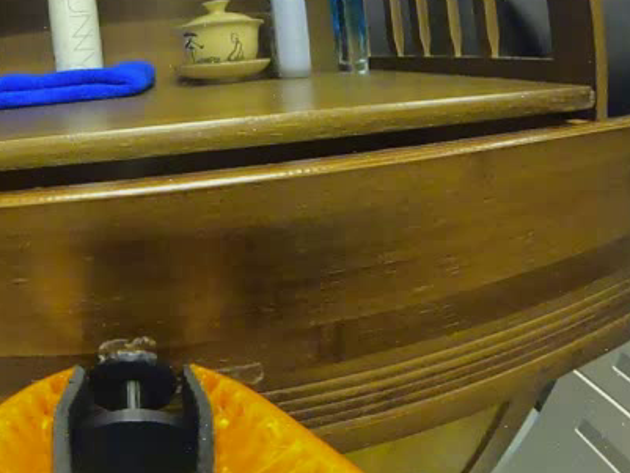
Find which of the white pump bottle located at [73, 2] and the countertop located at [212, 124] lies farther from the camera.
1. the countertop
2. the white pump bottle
2
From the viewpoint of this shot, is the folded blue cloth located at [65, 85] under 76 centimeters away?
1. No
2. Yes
2
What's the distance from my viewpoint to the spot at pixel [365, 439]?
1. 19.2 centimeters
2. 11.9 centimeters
1
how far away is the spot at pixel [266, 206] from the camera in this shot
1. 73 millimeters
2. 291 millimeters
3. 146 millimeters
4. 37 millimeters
3
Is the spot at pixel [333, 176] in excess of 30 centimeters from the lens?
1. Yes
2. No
2
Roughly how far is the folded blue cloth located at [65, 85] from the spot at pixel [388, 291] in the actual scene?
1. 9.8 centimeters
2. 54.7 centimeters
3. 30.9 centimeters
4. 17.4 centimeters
3
